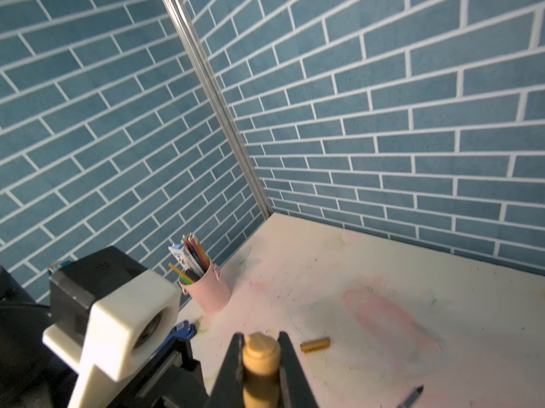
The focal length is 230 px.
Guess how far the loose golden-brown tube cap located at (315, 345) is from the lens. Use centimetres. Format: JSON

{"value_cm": 43.7}

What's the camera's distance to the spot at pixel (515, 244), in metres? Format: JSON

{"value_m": 0.426}

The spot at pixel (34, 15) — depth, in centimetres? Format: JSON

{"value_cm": 41.7}

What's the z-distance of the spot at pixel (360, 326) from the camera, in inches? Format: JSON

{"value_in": 17.6}

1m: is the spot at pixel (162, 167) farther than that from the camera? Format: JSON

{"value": false}

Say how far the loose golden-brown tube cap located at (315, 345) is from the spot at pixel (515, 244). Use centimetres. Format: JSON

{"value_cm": 38.4}

